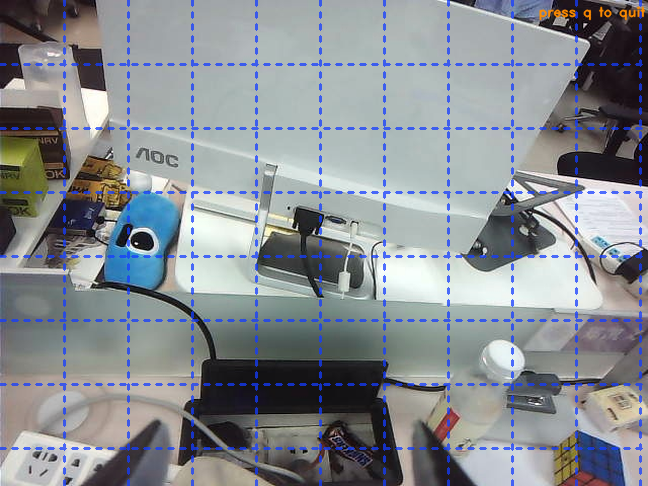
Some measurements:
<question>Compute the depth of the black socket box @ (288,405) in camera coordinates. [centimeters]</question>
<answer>Approximately 60.0 cm.</answer>
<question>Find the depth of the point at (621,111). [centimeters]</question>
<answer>184.6 cm from the camera.</answer>
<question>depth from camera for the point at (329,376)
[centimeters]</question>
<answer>I'd estimate 57.3 cm.</answer>
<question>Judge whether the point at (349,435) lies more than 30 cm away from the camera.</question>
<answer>yep</answer>
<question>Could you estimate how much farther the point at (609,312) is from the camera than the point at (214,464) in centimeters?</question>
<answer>My estimate is 17.2 cm.</answer>
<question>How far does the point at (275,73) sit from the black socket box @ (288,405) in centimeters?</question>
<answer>41.5 cm or so.</answer>
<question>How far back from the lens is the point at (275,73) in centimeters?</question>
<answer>Looks like 54.2 cm.</answer>
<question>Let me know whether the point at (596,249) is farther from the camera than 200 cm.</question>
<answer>nope</answer>
